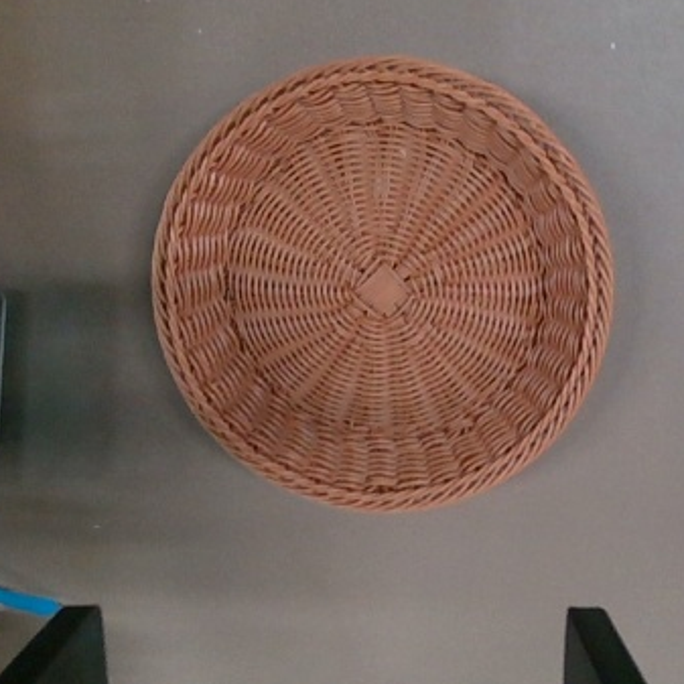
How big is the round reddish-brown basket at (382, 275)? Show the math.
Physical span ≈ 29.1 cm
Edge pixels: (153, 284), (611, 284)
Span in pixels = 611 - 153 = 458 px
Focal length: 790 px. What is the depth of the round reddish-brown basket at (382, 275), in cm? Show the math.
Distance = focal length × physical span / span in pixels = 790 × 29.1 / 458 = 50.2 cm
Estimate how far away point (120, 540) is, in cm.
62.6
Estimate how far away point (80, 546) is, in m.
0.630
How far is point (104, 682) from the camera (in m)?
0.153
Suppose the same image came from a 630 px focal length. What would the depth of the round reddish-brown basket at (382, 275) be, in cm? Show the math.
Distance = focal length × physical span / span in pixels = 630 × 29.1 / 458 = 40.0 cm
